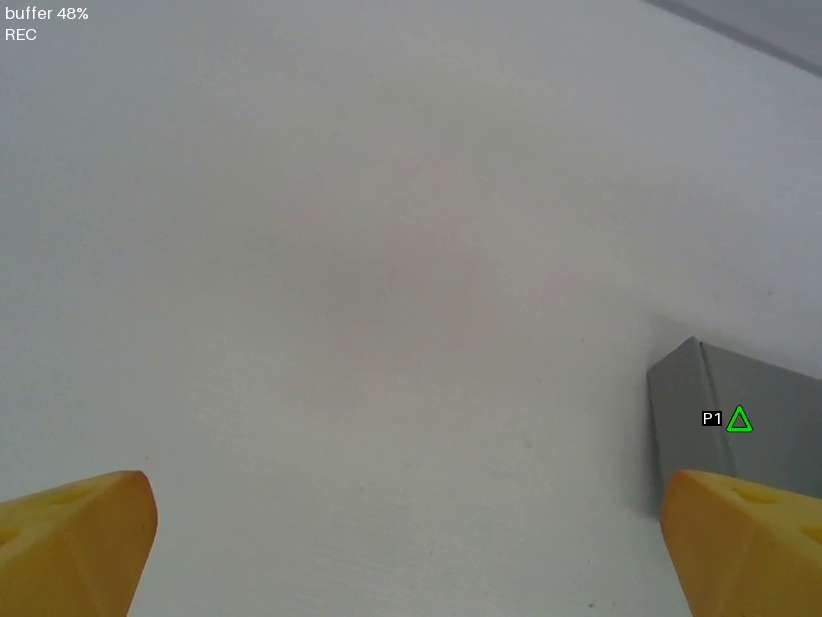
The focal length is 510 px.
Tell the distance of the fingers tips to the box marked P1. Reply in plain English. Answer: The distance separating the box marked P1 from the fingertips is 218 millimeters.
